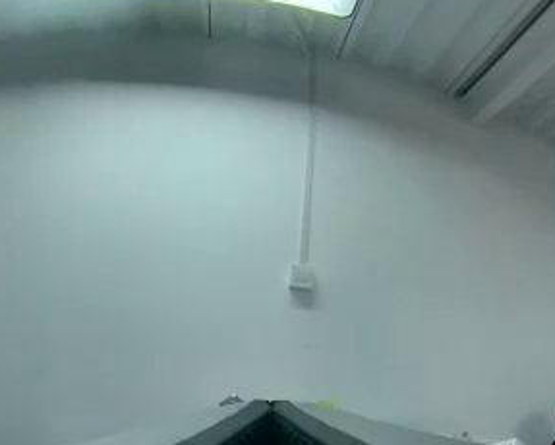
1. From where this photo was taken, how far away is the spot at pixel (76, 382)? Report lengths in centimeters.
88.4 centimeters.
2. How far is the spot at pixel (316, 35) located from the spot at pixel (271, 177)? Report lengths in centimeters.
91.3 centimeters.
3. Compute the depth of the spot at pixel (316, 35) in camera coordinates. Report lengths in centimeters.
151.8 centimeters.
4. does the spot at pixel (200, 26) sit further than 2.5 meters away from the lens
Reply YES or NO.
NO.
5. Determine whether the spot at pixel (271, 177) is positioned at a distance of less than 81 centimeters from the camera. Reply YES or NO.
NO.
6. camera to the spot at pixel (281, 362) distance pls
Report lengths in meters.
1.031 meters.
